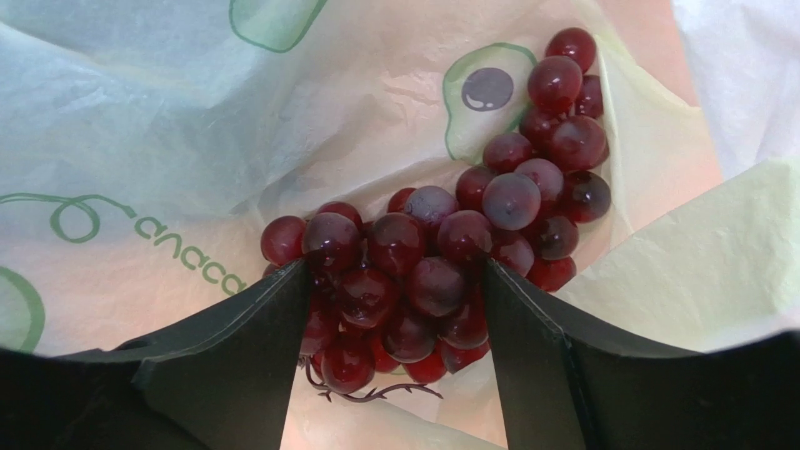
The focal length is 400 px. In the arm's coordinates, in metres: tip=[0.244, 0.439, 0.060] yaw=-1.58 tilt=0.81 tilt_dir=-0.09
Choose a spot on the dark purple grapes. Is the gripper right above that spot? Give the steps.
Dark purple grapes: at (441, 254)
Going straight down, the gripper lands at: (393, 270)
Offset right in the image ≈ 0.018 m
Offset up in the image ≈ 0.005 m
Image right, in the arm's axes = (cos(yaw), sin(yaw)) = (cos(-1.58), sin(-1.58)) = (-0.009, -1.000)
Image up, in the arm's axes = (-sin(yaw), cos(yaw)) = (1.000, -0.009)
Move = offset right * image right + offset up * image up = 0.018 * (-0.009, -1.000) + 0.005 * (1.000, -0.009) = (0.005, -0.018) m
Goal = tip + move = (0.244, 0.439) + (0.005, -0.018) = (0.249, 0.421) m
Length of the move = sqrt(0.005^2 + (-0.018)^2) = 0.019 m
Lined up (within 0.02 m)? 0.019 < 0.02, so yes
